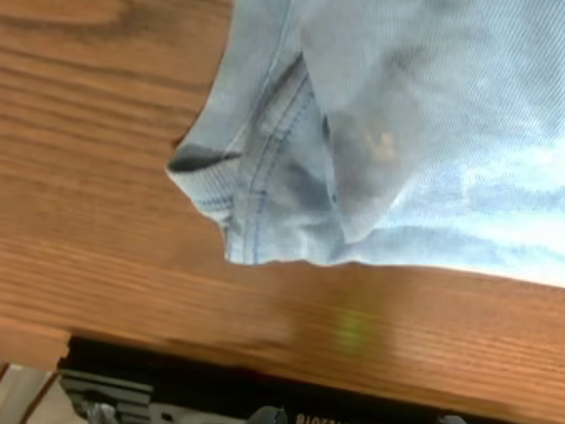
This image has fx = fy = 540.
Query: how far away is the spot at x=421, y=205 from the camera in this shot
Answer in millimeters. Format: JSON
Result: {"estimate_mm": 161}
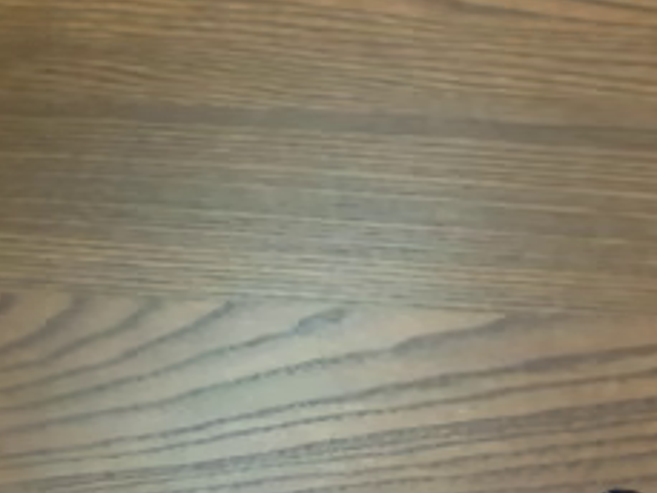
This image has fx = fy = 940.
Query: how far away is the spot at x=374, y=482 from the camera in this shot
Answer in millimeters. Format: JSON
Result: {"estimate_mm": 389}
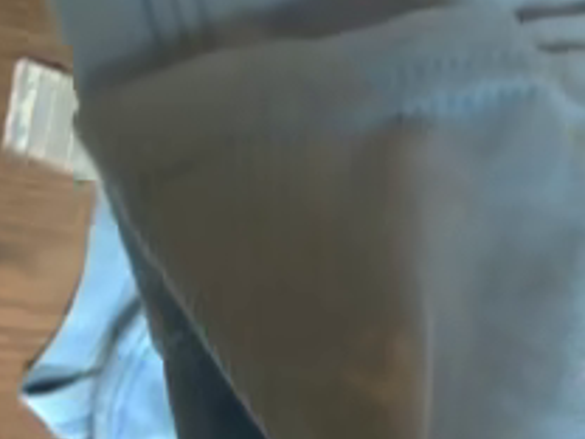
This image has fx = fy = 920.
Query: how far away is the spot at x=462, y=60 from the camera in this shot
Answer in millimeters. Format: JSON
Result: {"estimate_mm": 207}
